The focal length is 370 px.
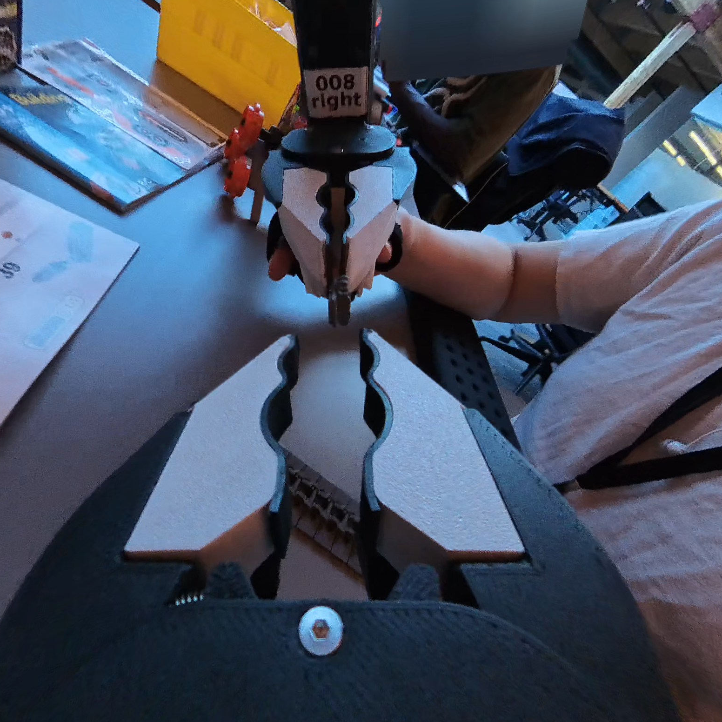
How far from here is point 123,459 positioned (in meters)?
0.171

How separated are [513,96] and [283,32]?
2.049 ft

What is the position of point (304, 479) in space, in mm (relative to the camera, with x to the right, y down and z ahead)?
(-36, 71, 221)

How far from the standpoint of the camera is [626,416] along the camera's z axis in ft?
1.119

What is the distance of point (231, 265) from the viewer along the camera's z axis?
1.004 ft

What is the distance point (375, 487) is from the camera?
7.5cm

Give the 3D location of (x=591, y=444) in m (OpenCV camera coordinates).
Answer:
(0.203, 0.074, 0.353)

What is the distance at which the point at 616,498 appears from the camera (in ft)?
1.065

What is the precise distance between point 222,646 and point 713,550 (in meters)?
0.343

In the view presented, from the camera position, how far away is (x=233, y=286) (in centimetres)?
29.2

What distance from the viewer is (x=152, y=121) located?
36.0cm

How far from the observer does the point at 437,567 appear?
2.51 inches

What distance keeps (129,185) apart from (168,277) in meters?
0.093

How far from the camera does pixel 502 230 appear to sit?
416.1 centimetres

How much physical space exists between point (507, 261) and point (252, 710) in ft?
1.558

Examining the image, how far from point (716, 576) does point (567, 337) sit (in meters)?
1.826

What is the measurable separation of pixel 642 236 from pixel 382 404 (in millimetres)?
433

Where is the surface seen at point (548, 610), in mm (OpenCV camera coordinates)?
(27, 37, 57)
